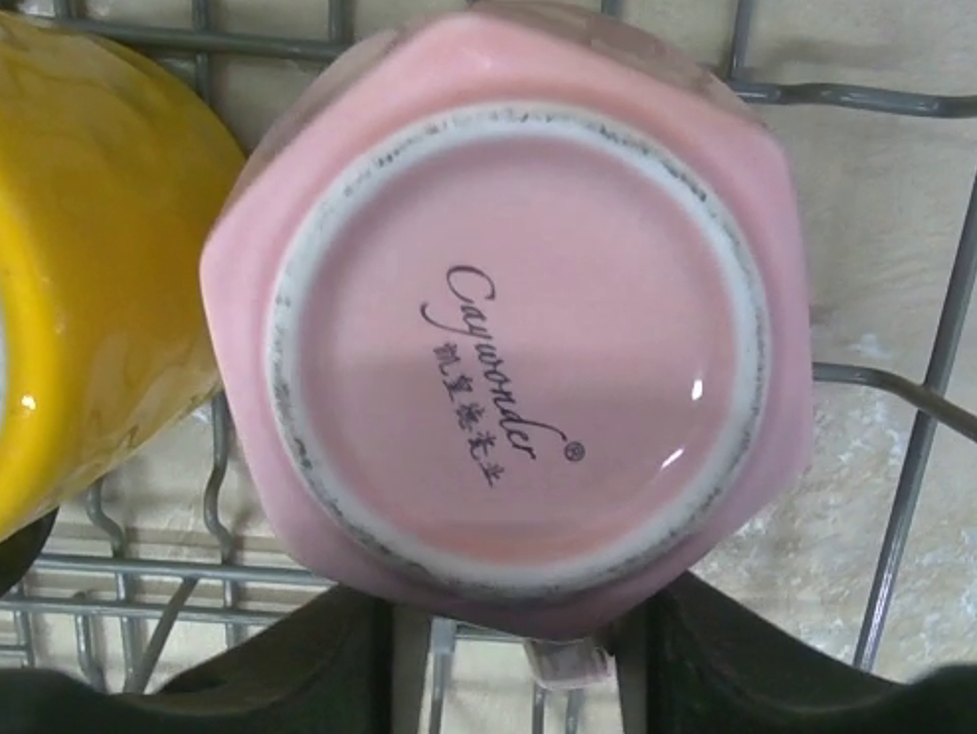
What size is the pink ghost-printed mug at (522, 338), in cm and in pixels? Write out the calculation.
Real size ≈ 6.7 cm
Edges: (434, 18), (602, 627)
Size in pixels = √((602 - 434)² + (627 - 18)²) = 632 px
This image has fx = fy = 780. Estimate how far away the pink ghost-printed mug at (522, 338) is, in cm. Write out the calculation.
Depth = focal length · real size / size in pixels = 780 · 6.7 / 632 = 8.3 cm
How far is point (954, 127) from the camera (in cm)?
17.7
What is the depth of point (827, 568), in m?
0.214
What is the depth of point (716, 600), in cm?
9.9
